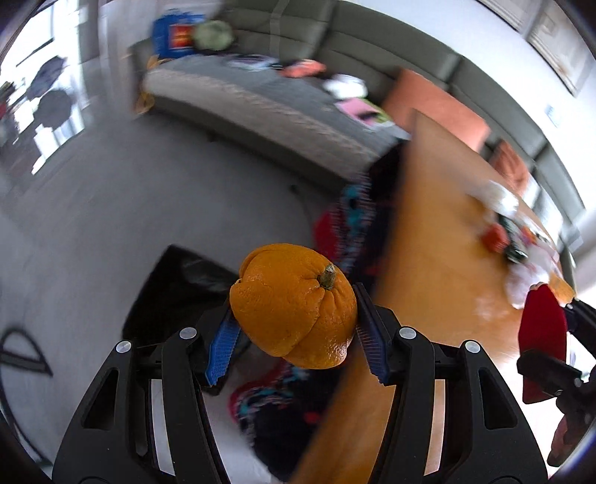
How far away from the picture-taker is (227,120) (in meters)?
0.892

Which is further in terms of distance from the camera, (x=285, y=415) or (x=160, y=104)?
(x=160, y=104)

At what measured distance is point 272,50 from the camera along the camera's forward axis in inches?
40.18

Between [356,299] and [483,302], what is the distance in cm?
24.2

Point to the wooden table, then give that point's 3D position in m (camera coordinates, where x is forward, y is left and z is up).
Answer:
[428, 260], at (0.219, -0.138, -0.024)

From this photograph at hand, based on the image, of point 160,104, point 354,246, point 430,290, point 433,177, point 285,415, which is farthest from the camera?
point 160,104

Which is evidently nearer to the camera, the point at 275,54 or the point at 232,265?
the point at 232,265

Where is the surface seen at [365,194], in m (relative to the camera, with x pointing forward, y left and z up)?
(0.601, -0.180, 0.119)

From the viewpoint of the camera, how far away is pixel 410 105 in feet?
2.896

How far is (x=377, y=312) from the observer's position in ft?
0.278

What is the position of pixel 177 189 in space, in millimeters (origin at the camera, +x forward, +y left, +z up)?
(979, 588, 234)

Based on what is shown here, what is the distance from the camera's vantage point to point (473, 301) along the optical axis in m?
0.209

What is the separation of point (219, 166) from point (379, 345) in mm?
1197

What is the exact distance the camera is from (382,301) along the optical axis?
7.27 inches

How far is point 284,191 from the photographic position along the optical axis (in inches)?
43.67

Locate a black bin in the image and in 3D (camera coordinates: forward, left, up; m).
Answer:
(179, 282), at (0.680, 0.396, -0.145)

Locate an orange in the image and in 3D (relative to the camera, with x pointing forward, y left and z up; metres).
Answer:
[295,306], at (0.074, 0.001, -0.022)

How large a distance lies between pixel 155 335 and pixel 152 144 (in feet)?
3.540

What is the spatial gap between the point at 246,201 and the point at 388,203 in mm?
737

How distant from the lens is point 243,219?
983mm
